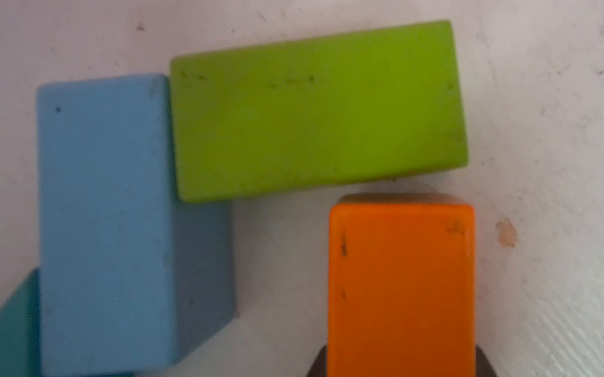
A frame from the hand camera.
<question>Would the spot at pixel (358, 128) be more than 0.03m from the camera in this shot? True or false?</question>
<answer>true</answer>
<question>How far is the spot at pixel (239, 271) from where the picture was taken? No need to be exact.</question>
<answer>0.11m</answer>
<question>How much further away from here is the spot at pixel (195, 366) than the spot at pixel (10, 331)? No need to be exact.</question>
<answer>0.02m</answer>
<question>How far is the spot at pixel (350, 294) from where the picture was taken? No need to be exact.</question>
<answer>0.07m</answer>
